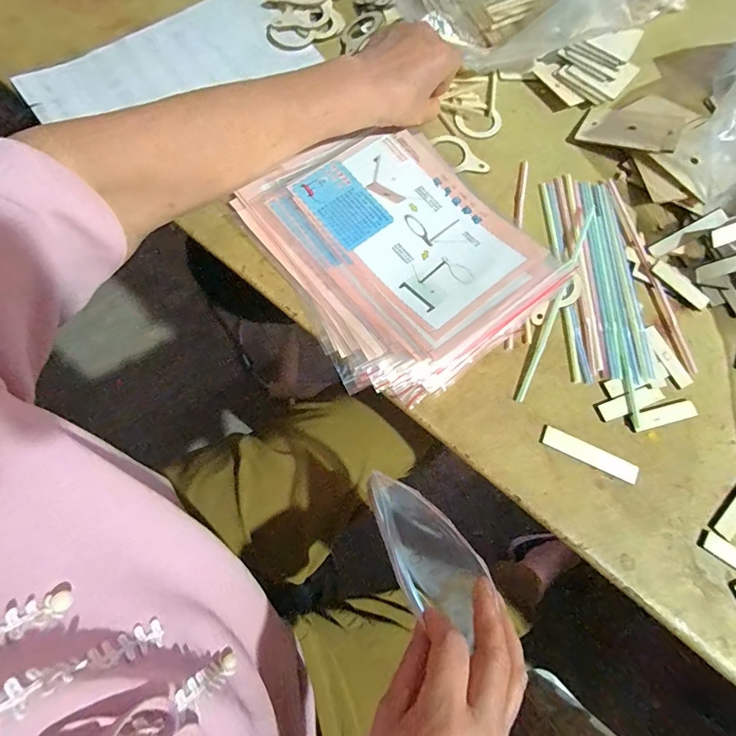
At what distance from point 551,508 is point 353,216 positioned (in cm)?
31.0

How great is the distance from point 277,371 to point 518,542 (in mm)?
702

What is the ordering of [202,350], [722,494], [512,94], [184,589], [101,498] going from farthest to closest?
[202,350]
[512,94]
[722,494]
[184,589]
[101,498]

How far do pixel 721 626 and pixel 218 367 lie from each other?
103.7 cm

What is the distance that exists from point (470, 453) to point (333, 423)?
0.149 m

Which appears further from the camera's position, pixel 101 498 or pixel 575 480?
pixel 575 480

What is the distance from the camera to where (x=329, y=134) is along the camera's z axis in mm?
351

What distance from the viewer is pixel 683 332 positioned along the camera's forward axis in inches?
15.30

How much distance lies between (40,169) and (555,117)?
47.2cm

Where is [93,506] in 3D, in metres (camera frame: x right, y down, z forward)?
(-0.169, 0.085, 0.261)

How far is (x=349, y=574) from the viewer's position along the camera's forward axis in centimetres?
60.2

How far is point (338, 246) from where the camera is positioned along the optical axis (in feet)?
1.294

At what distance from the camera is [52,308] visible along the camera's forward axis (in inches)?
10.06

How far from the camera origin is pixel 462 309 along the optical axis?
363 millimetres

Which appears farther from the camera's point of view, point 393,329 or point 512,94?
point 512,94

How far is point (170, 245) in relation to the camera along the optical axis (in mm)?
1113

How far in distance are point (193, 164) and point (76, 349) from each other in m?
1.042

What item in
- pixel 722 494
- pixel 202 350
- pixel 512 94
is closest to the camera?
pixel 722 494

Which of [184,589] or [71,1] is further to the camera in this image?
[71,1]

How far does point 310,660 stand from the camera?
0.452 metres

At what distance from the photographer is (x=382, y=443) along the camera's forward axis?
0.446m

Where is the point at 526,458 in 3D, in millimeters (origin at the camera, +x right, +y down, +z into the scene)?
(131, 75, 350)

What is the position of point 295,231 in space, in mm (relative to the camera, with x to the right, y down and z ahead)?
(-68, -127, 395)
